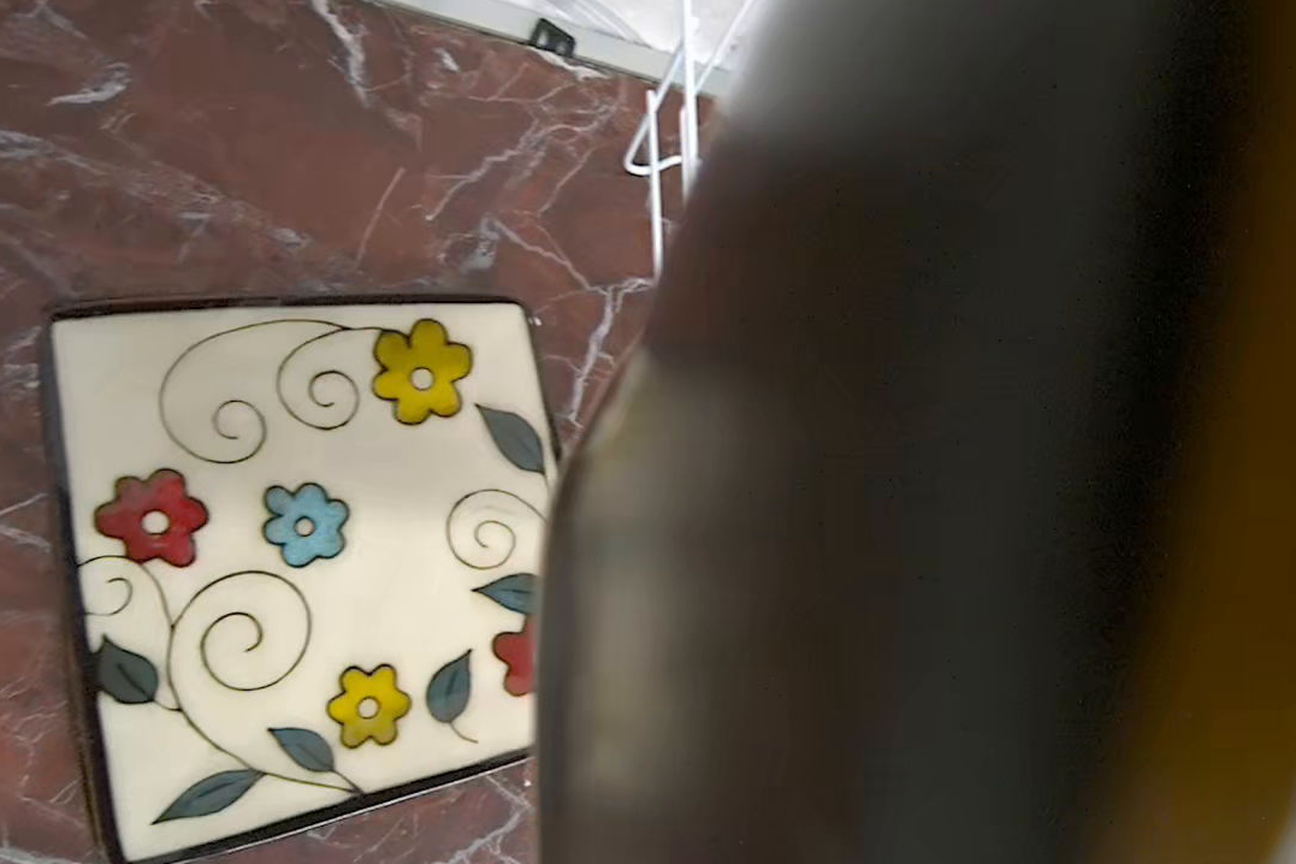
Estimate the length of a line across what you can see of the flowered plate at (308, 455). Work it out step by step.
Real size ≈ 20.7 cm
Edges: (287, 304), (341, 813)
Apparent size = √((341 - 287)² + (813 - 304)²) = 512 px
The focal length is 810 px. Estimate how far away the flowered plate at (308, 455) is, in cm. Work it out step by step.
Distance = focal length × real size / apparent size = 810 × 20.7 / 512 = 32.7 cm
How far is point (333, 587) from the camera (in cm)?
35.6
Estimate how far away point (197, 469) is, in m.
0.338
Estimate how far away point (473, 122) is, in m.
0.453
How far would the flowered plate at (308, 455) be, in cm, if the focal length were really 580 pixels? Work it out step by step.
Distance = focal length × real size / apparent size = 580 × 20.7 / 512 = 23.4 cm
